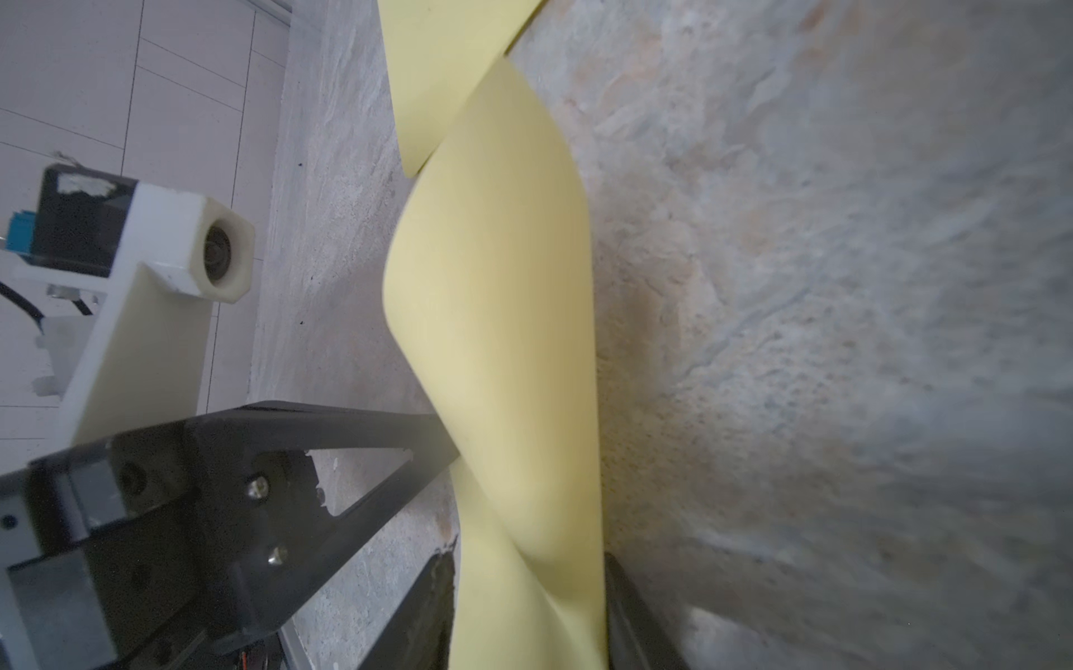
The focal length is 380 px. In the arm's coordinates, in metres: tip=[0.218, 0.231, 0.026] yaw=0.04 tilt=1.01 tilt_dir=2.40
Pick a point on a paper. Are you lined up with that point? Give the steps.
Paper: pixel (445, 38)
Where the gripper would land, going straight down: (569, 554)
Error right in the picture: about -0.044 m
Error up in the picture: about 0.180 m
Picture right, in the arm's axes = (cos(yaw), sin(yaw)) = (cos(0.04), sin(0.04)) = (0.999, 0.040)
Picture up, in the arm's axes = (-sin(yaw), cos(yaw)) = (-0.040, 0.999)
Move = error right * picture right + error up * picture up = -0.044 * (0.999, 0.040) + 0.180 * (-0.040, 0.999) = (-0.051, 0.178) m
Target = tip + move = (0.218, 0.231) + (-0.051, 0.178) = (0.167, 0.409) m
Distance to move = sqrt((-0.051)^2 + 0.178^2) = 0.185 m
Lined up (within 0.02 m)? 0.185 >= 0.02, so no
